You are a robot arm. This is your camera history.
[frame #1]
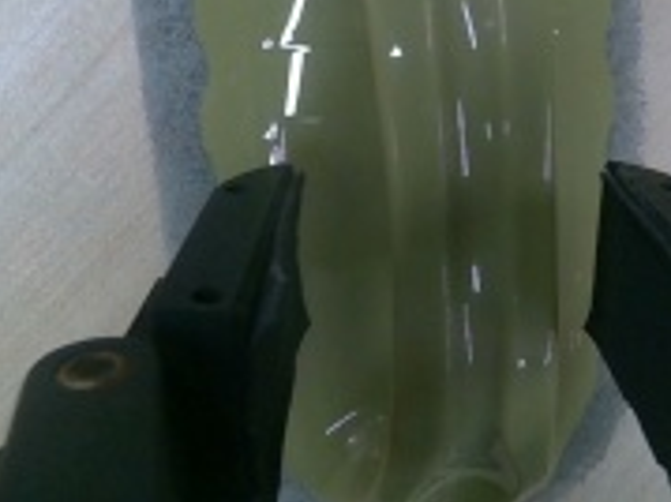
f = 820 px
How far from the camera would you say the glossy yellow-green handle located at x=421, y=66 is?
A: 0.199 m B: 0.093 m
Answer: B
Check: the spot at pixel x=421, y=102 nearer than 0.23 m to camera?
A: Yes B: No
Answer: A
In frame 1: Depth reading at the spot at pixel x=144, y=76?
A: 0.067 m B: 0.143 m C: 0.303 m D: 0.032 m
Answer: B
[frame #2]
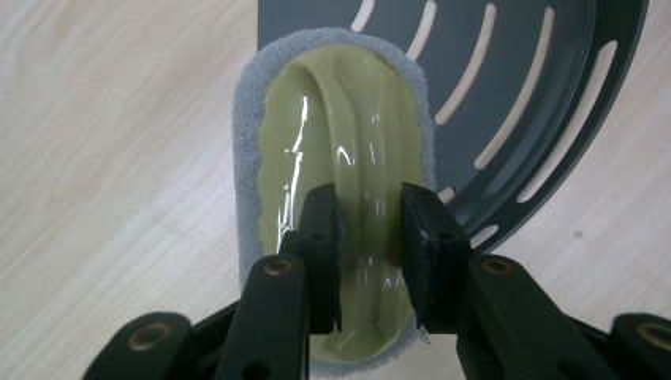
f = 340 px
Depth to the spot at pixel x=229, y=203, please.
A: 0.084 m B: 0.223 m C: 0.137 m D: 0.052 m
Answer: B
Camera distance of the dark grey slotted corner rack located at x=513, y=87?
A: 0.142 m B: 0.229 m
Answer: B
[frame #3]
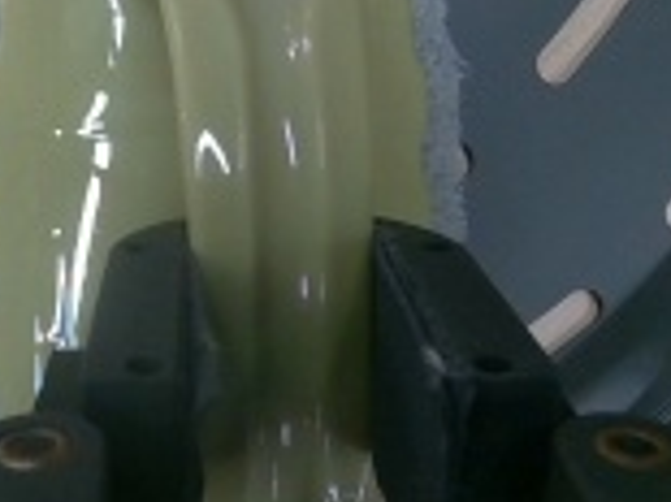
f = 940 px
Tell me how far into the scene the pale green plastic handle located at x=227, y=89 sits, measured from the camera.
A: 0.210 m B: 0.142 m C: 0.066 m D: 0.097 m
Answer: D
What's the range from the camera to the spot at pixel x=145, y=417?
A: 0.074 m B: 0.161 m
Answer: A
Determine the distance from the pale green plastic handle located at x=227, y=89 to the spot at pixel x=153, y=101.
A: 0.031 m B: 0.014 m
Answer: B
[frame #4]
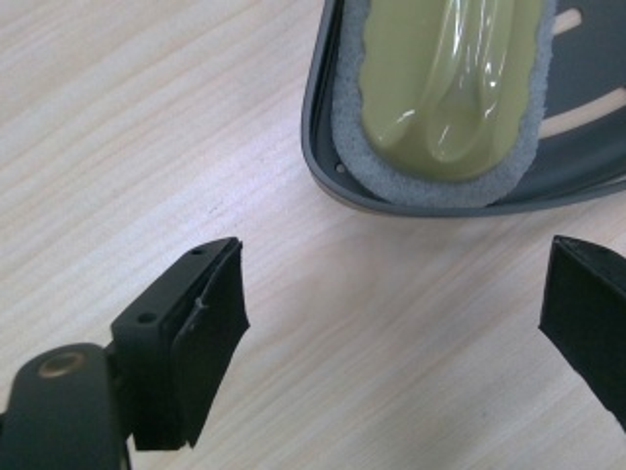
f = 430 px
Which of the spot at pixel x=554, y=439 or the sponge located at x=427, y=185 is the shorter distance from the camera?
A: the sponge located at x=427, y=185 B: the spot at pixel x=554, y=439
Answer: A
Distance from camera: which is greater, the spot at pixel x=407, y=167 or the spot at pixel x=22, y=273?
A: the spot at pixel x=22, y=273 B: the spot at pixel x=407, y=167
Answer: A
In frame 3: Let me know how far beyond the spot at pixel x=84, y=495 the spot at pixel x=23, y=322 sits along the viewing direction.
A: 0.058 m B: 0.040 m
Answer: A
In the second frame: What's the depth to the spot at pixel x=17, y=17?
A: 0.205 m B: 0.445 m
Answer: A
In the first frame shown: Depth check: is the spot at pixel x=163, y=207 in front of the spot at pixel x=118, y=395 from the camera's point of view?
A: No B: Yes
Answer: A
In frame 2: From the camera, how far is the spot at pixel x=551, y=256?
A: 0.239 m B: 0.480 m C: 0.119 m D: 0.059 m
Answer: A
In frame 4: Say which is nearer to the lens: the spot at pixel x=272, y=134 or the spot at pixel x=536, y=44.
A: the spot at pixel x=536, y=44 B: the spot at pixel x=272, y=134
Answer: A
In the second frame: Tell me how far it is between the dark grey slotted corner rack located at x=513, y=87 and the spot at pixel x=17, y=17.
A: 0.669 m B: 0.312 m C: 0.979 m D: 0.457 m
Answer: B
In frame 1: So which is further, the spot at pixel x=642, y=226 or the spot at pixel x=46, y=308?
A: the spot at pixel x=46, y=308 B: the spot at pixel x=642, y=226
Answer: A
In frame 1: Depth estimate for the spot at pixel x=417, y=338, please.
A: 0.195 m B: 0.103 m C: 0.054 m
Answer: B
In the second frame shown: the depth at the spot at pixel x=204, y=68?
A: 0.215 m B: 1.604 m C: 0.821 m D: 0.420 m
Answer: A
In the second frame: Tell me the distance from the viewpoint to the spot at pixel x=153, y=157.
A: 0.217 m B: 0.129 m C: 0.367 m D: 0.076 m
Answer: A
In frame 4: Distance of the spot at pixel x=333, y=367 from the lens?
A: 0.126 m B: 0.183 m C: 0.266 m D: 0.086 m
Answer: B
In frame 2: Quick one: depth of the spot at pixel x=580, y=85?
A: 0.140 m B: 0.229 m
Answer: B
